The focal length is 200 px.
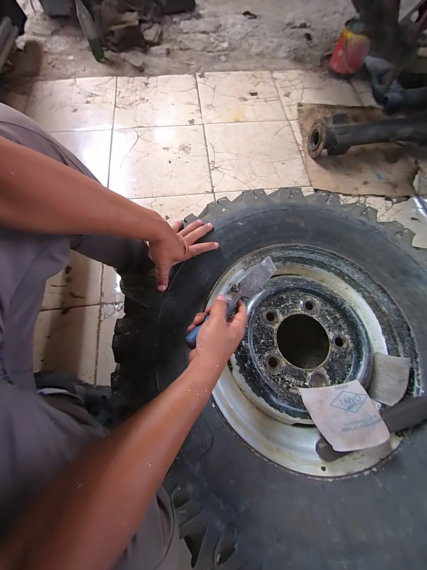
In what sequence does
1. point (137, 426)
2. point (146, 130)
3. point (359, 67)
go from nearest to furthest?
point (137, 426) → point (146, 130) → point (359, 67)

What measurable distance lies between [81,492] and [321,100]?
1495 mm

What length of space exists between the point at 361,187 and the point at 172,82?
1.043 metres

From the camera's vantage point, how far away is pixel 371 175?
81.1 cm

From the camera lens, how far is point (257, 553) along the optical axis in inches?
10.80

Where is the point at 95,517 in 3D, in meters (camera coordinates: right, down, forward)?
(-0.091, 0.179, 0.151)

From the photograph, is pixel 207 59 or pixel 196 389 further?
pixel 207 59

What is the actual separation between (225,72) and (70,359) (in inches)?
58.29

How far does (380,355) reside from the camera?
1.446ft

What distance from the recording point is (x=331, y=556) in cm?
27.6

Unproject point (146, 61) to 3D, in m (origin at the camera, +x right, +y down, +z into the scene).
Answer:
(-0.347, -1.153, 1.014)

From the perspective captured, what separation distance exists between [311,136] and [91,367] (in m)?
1.158

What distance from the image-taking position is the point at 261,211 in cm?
47.4

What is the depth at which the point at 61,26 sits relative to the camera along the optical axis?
111.1 cm

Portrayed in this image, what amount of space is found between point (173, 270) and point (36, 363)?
1.614 feet

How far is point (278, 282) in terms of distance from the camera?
0.464 m

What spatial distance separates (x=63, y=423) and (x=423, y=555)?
53.4cm

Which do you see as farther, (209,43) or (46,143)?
(209,43)

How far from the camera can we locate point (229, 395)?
1.276 ft

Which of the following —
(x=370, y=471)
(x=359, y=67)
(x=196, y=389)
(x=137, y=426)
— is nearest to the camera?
(x=137, y=426)

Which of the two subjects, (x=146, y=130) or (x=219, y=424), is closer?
(x=219, y=424)

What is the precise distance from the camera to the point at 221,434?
0.336 metres

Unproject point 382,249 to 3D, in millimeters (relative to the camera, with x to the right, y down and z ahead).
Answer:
(385, -80, 447)
